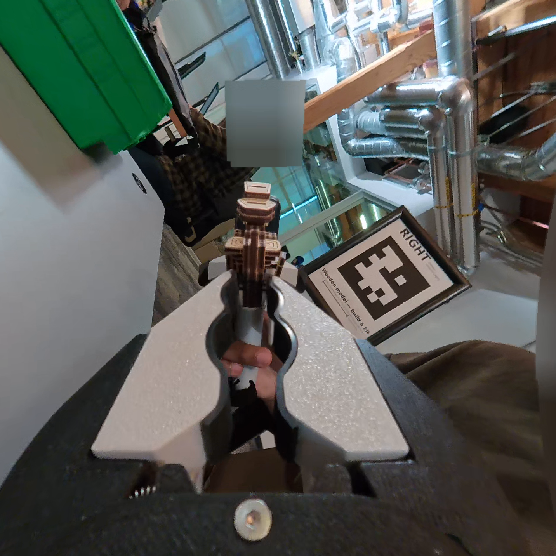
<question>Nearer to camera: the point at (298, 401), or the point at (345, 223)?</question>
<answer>point at (298, 401)</answer>
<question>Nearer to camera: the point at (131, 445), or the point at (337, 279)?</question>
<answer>point at (131, 445)</answer>
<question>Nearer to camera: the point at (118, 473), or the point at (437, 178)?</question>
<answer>point at (118, 473)</answer>
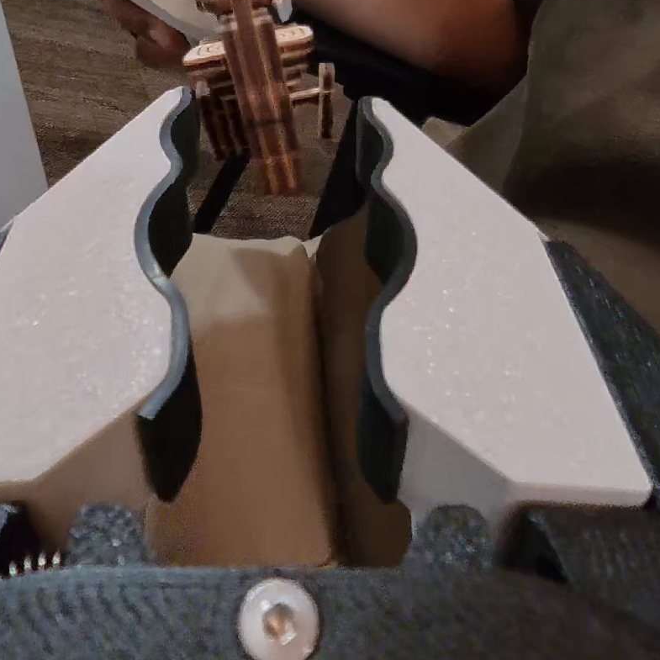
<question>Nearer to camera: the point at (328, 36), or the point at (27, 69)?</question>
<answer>point at (328, 36)</answer>
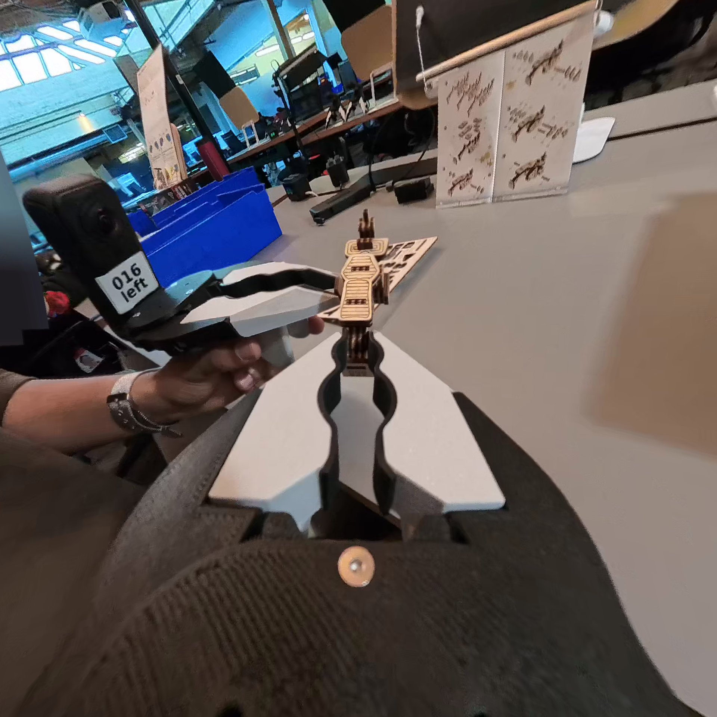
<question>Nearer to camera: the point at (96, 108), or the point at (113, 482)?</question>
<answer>point at (113, 482)</answer>
